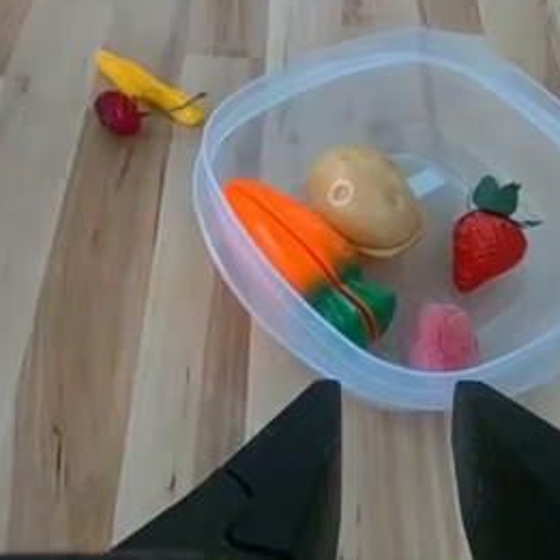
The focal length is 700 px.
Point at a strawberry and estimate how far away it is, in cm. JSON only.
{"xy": [485, 237], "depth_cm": 29.2}
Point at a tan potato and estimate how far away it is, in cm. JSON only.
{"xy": [363, 200], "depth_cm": 28.3}
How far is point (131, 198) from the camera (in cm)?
32.4
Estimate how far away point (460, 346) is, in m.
0.273
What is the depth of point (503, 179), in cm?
35.1
